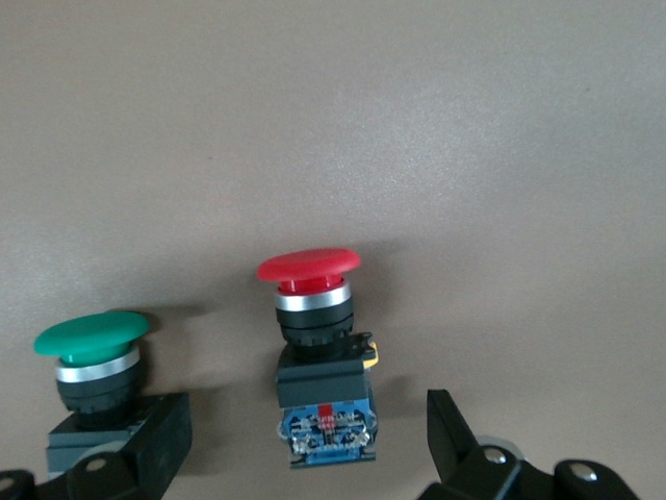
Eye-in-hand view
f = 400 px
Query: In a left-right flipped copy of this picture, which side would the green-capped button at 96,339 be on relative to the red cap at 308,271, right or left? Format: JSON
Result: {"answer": "right"}
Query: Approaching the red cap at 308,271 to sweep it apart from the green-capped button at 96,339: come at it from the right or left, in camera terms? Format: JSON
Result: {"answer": "left"}
